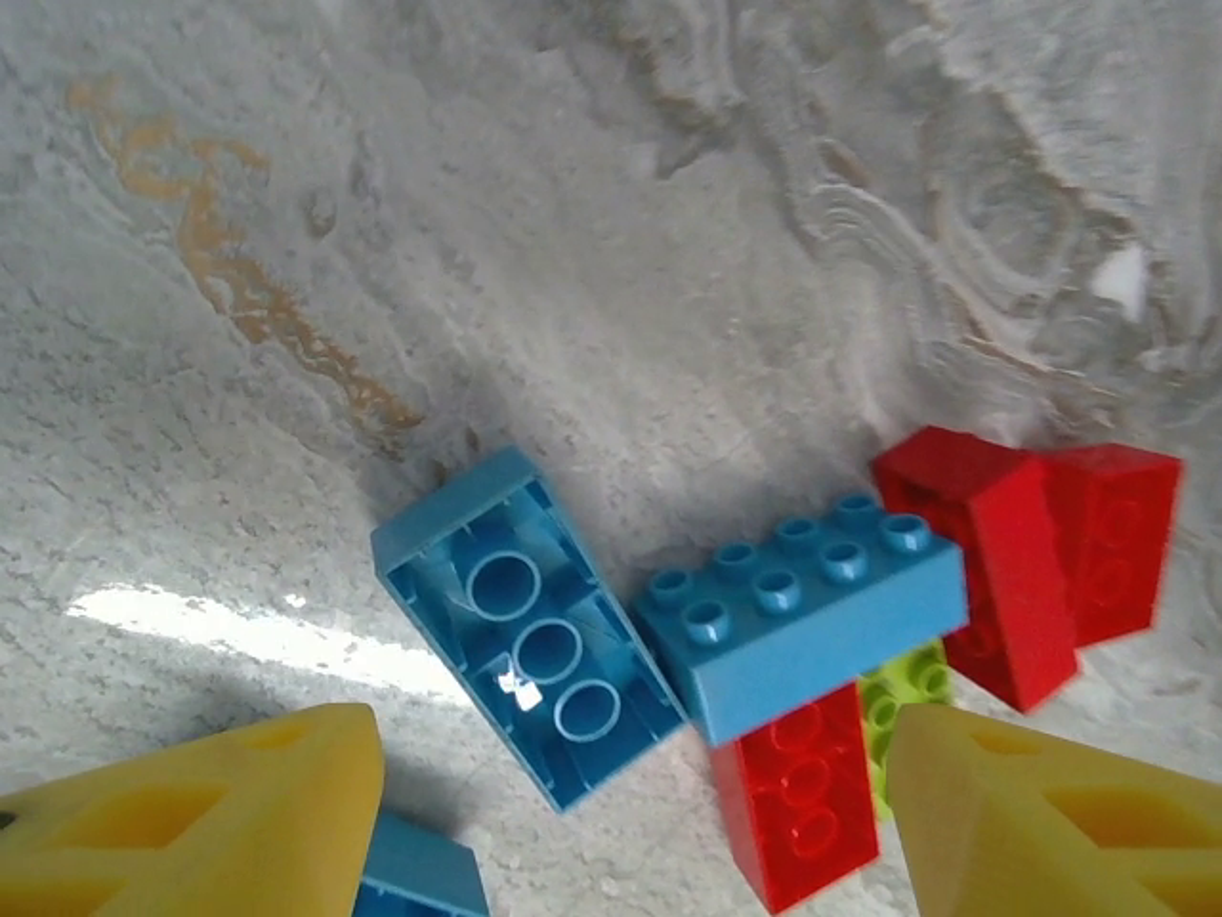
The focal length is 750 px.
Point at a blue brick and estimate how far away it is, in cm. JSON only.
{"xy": [804, 612], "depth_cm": 14.5}
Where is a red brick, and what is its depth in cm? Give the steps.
Position in the image: (804, 822)
Opposite edges: (729, 840), (870, 772)
Size in pixels = sqrt((870 - 729)^2 + (840 - 772)^2) = 157 px
True size: about 3.7 cm
Depth = focal length * true size / size in pixels = 750 * 3.7 / 157 = 17.7 cm
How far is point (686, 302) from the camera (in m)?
0.15
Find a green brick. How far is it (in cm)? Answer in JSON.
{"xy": [913, 688], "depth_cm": 19.1}
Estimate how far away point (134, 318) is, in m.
0.12
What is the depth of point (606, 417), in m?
0.15
